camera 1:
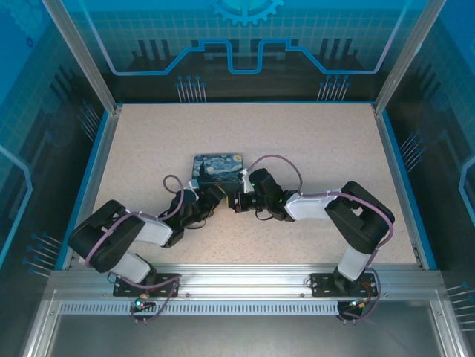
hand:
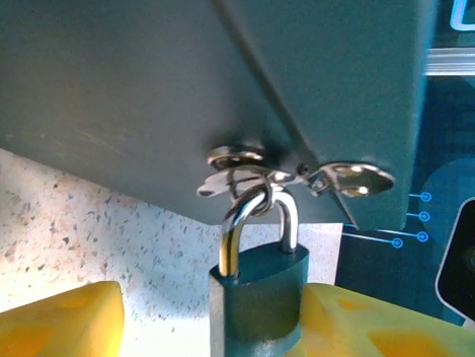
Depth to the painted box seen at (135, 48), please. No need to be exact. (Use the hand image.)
Roughly 5 cm.
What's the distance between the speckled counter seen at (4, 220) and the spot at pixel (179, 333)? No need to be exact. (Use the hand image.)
Roughly 12 cm.
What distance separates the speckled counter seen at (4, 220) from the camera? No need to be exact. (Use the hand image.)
Roughly 10 cm.
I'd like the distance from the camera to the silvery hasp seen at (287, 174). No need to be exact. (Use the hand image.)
Roughly 8 cm.
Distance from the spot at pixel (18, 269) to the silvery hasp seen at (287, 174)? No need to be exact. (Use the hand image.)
Roughly 8 cm.
